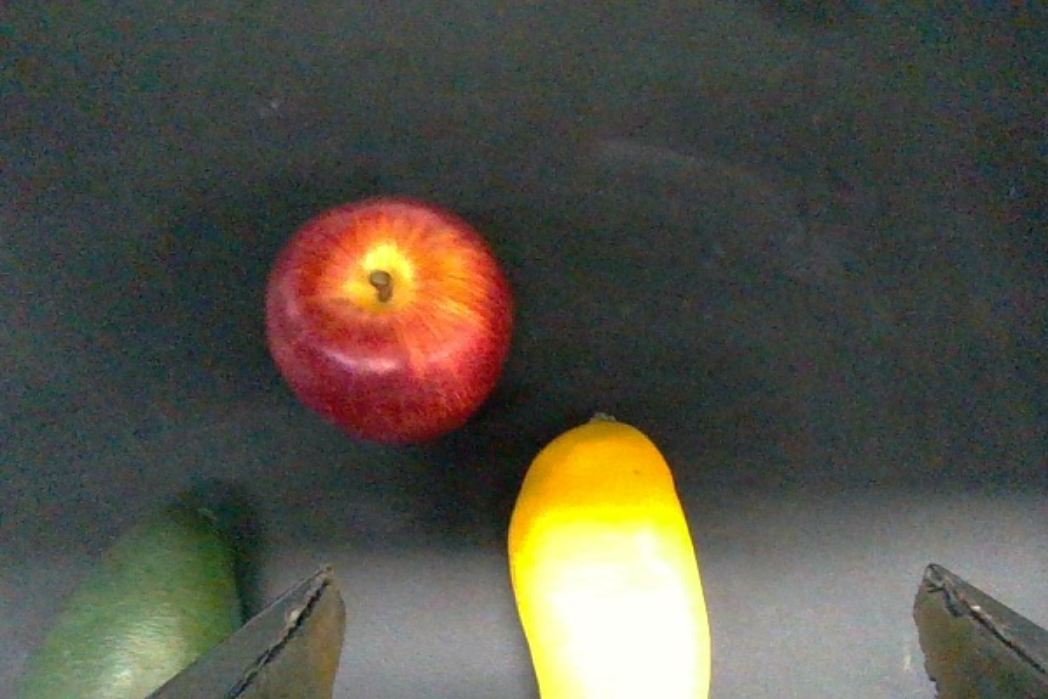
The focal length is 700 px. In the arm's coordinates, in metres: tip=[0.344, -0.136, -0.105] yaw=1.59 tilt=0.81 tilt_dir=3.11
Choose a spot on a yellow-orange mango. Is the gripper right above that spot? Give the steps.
Yellow-orange mango: at (613, 614)
Where the gripper would land: (564, 607)
Gap right in the image: about 0.014 m
Gap up in the image: about -0.002 m
Image right, in the arm's axes = (cos(yaw), sin(yaw)) = (cos(1.59), sin(1.59)) = (-0.019, 1.000)
Image up, in the arm's axes = (-sin(yaw), cos(yaw)) = (-1.000, -0.019)
Move = gap right * image right + gap up * image up = 0.014 * (-0.019, 1.000) + (-0.002) * (-1.000, -0.019) = (0.002, 0.014) m
New position = tip + move = (0.344, -0.136) + (0.002, 0.014) = (0.346, -0.122) m
Distance to move = sqrt(0.002^2 + 0.014^2) = 0.014 m
Lined up (within 0.02 m)? 0.014 < 0.02, so yes
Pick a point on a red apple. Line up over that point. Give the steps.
Red apple: at (386, 317)
Where the gripper would land: (564, 607)
Gap right in the image: about -0.056 m
Gap up in the image: about 0.085 m
Image right, in the arm's axes = (cos(yaw), sin(yaw)) = (cos(1.59), sin(1.59)) = (-0.019, 1.000)
Image up, in the arm's axes = (-sin(yaw), cos(yaw)) = (-1.000, -0.019)
Move = gap right * image right + gap up * image up = -0.056 * (-0.019, 1.000) + 0.085 * (-1.000, -0.019) = (-0.084, -0.058) m
New position = tip + move = (0.344, -0.136) + (-0.084, -0.058) = (0.260, -0.194) m
Distance to move = sqrt((-0.084)^2 + (-0.058)^2) = 0.102 m
Lined up before moving (within 0.02 m)? 0.102 >= 0.02, so no
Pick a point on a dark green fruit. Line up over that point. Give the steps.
Dark green fruit: at (124, 629)
Where the gripper would land: (564, 607)
Gap right in the image: about -0.124 m
Gap up in the image: about -0.009 m
Image right, in the arm's axes = (cos(yaw), sin(yaw)) = (cos(1.59), sin(1.59)) = (-0.019, 1.000)
Image up, in the arm's axes = (-sin(yaw), cos(yaw)) = (-1.000, -0.019)
Move = gap right * image right + gap up * image up = -0.124 * (-0.019, 1.000) + (-0.009) * (-1.000, -0.019) = (0.011, -0.124) m
New position = tip + move = (0.344, -0.136) + (0.011, -0.124) = (0.355, -0.260) m
Distance to move = sqrt(0.011^2 + (-0.124)^2) = 0.124 m
Lined up before moving (within 0.02 m)? 0.124 >= 0.02, so no
